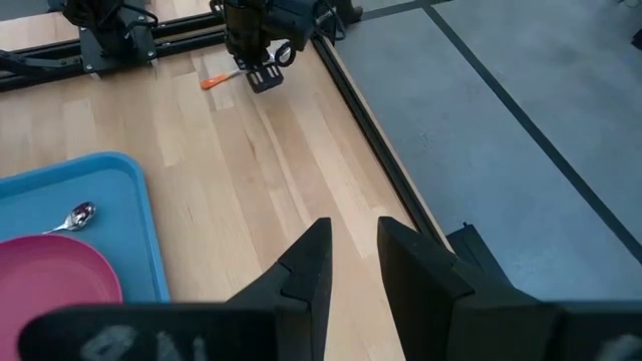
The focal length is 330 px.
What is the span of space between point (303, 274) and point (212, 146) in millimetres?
524

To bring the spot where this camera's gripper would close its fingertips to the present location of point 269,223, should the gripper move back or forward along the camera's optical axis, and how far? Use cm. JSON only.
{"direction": "forward", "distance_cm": 39.0}

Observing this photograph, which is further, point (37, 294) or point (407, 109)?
point (407, 109)

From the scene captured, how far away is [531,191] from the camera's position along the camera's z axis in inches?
58.11

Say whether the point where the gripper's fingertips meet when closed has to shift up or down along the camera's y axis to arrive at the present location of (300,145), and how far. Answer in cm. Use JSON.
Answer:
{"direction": "up", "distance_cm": 7.6}

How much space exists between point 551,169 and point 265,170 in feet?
5.089

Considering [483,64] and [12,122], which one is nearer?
[12,122]

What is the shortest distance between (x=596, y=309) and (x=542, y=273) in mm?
1582

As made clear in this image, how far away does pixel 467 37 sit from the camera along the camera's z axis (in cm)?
191.4

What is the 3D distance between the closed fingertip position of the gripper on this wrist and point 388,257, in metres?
0.020

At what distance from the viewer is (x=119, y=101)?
0.582 metres

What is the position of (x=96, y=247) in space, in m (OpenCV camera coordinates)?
(-0.325, 0.098, 0.464)

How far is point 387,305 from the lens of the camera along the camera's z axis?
456 millimetres

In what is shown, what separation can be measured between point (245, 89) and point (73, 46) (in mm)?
336

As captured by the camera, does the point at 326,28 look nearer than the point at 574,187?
Yes

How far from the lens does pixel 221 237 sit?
0.485 metres

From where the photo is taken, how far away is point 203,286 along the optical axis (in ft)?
1.482

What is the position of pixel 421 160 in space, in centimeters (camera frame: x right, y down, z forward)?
(45.9, -8.5, 150.3)

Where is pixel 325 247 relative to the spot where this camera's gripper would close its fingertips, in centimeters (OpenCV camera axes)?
(-1.0, -0.1, -2.7)

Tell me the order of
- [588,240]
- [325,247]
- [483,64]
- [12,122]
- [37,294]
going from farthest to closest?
[483,64] → [588,240] → [12,122] → [37,294] → [325,247]

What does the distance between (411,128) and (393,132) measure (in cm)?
9.7

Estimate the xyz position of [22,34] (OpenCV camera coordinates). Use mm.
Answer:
(-590, -285, 635)

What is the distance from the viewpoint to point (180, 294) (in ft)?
1.460

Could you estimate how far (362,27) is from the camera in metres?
1.904

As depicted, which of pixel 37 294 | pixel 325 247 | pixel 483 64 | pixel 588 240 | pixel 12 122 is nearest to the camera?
pixel 325 247

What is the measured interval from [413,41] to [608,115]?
1.105 m

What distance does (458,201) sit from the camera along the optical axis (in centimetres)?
142.5
